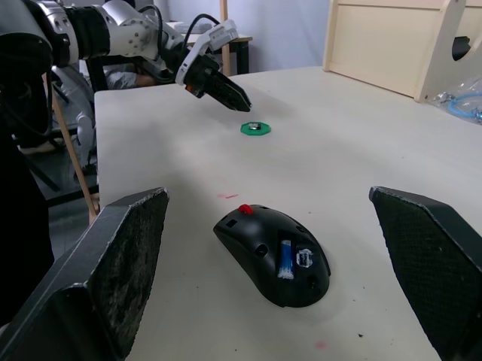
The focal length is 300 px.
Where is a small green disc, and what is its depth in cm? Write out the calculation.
Pixel: (253, 128)
Endpoints: (241, 128), (270, 128)
Span in the image = 270 - 241 = 29 px
True span ≈ 4.6 cm
Distance = focal length · true span / span in the image = 300 · 4.6 / 29 = 47.6 cm
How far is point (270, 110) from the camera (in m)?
0.539
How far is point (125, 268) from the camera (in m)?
0.068
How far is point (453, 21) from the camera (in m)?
0.523
